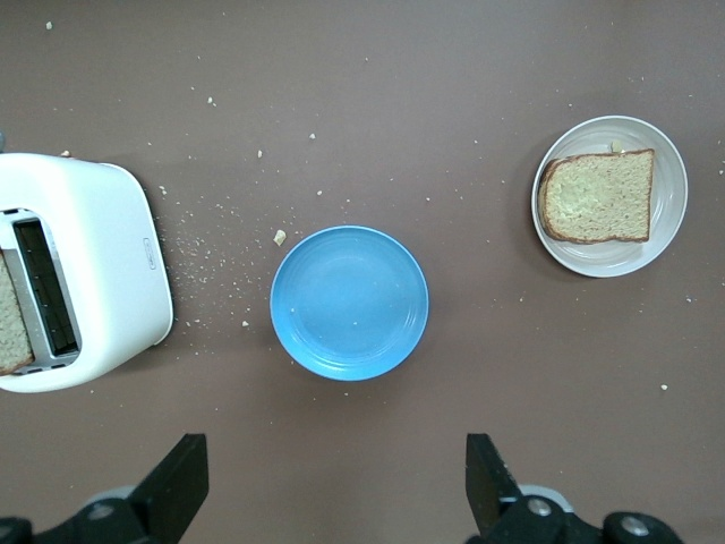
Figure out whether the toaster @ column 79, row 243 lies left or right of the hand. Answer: left
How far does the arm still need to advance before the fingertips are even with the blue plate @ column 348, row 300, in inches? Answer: 15.9 in
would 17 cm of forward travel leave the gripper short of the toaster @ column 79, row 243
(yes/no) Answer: yes
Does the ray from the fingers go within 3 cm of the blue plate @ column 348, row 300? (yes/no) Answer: yes
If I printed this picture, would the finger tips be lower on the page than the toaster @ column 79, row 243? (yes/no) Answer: yes
